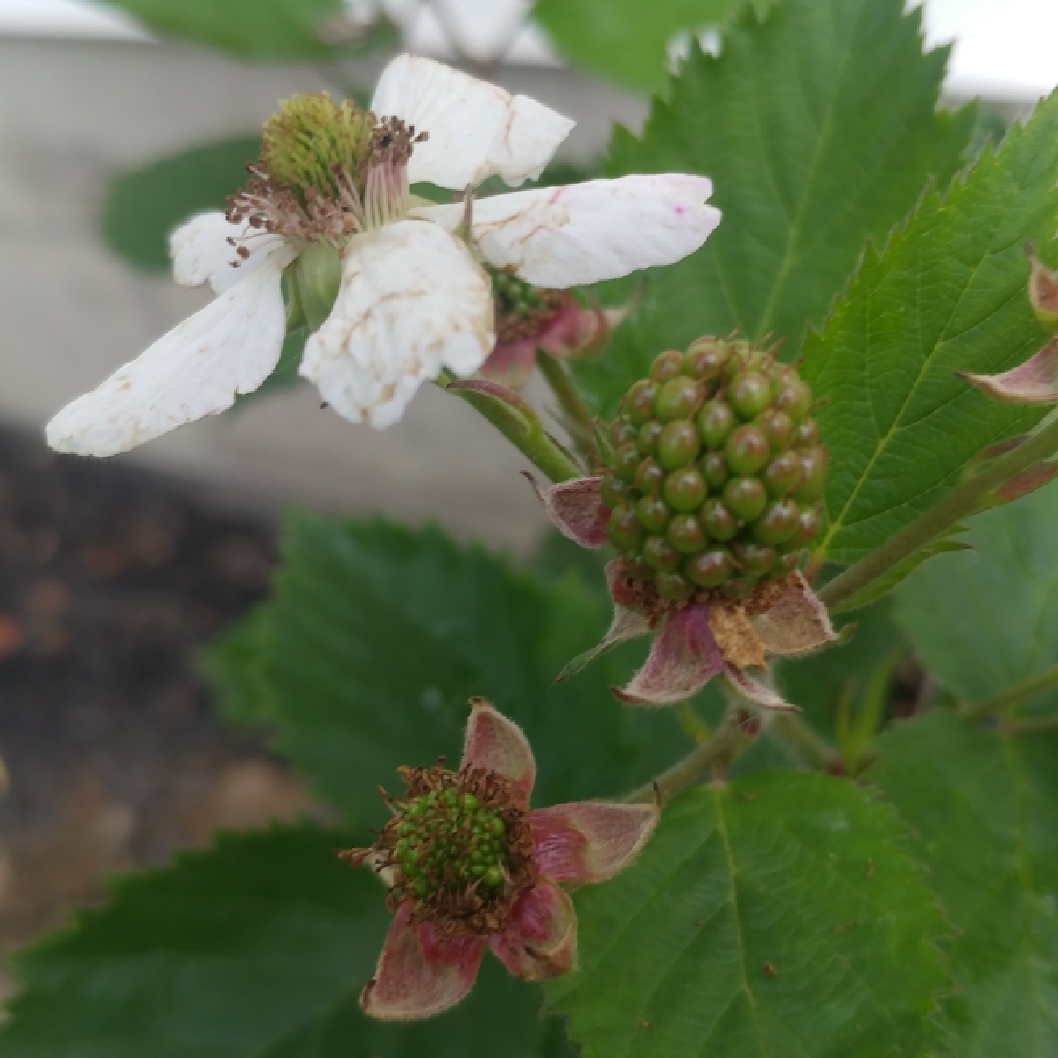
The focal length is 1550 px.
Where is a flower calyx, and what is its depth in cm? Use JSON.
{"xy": [485, 873], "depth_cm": 11.8}
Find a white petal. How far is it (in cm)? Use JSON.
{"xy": [590, 228], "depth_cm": 11.1}
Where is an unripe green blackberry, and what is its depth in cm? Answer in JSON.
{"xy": [716, 470], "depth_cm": 10.7}
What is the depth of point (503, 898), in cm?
12.0
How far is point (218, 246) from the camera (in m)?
0.132
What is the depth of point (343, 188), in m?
0.121
